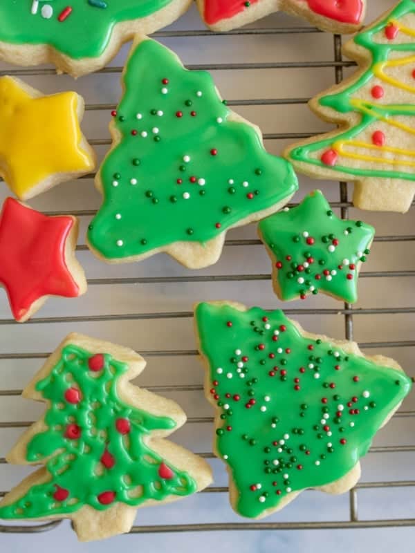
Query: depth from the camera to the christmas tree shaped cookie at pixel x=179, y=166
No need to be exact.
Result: 40 cm
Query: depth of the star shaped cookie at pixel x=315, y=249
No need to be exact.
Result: 39 cm
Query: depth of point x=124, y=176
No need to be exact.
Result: 40 cm
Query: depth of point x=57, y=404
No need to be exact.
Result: 40 cm
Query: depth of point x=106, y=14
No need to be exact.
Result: 40 cm
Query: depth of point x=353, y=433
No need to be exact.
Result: 40 cm
